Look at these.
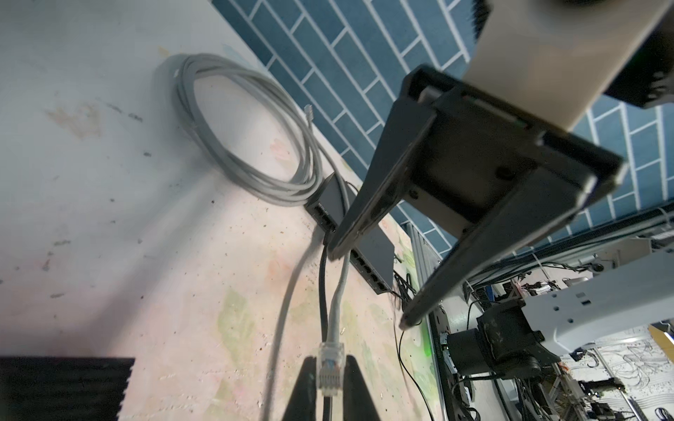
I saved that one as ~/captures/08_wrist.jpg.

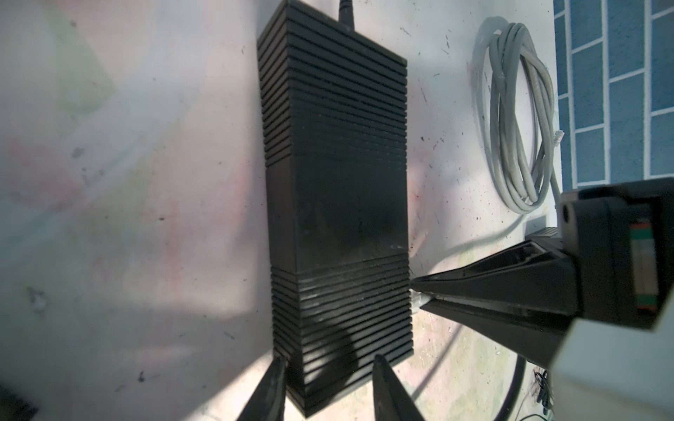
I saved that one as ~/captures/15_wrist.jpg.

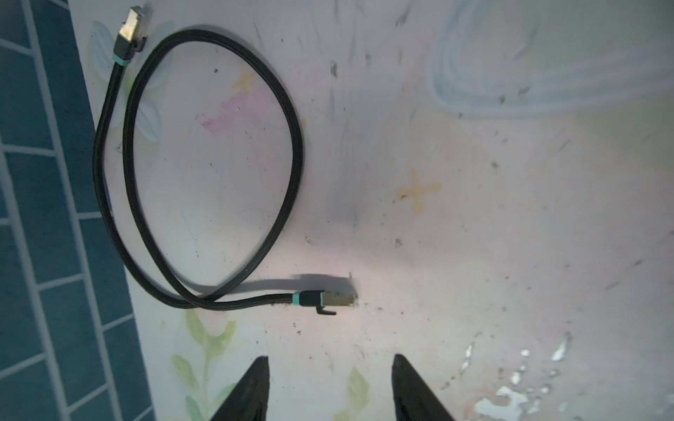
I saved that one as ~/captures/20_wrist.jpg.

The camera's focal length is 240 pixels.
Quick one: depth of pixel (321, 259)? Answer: 0.166 m.
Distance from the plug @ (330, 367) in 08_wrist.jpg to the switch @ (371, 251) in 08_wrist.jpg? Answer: 0.257 m.
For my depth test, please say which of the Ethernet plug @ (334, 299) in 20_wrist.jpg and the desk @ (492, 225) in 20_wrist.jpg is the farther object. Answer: The Ethernet plug.
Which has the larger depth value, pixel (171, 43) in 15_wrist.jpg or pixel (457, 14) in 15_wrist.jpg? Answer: Pixel (457, 14) in 15_wrist.jpg.
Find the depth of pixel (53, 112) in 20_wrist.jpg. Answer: 0.253 m.
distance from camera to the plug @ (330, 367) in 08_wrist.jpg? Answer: 0.089 m.
